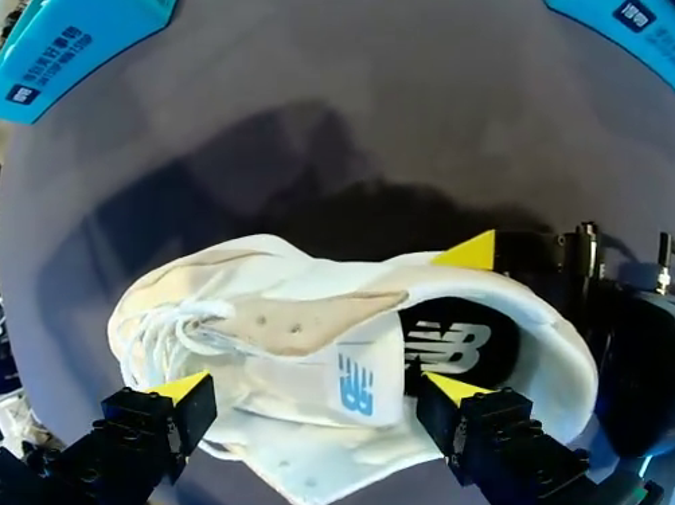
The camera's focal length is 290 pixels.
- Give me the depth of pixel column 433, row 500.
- 18.5 centimeters
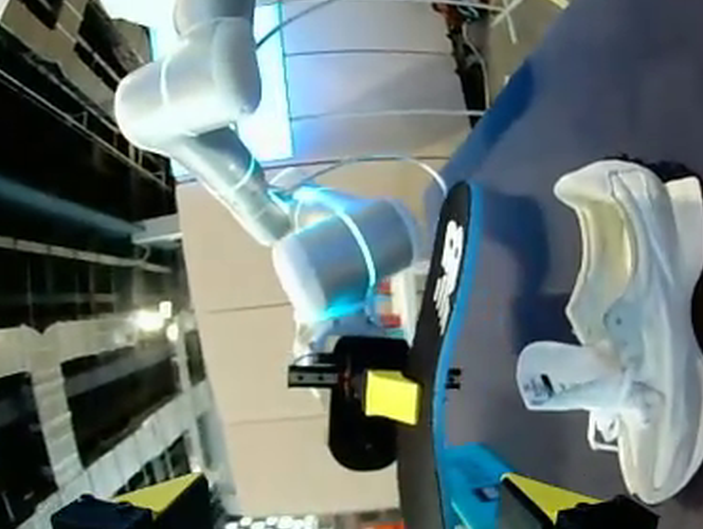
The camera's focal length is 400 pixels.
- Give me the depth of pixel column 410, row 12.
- 240.7 centimeters
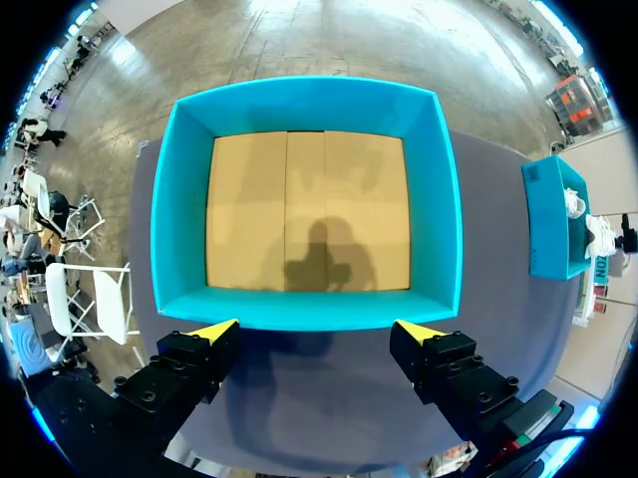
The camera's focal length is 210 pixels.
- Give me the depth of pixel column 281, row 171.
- 33.7 centimeters
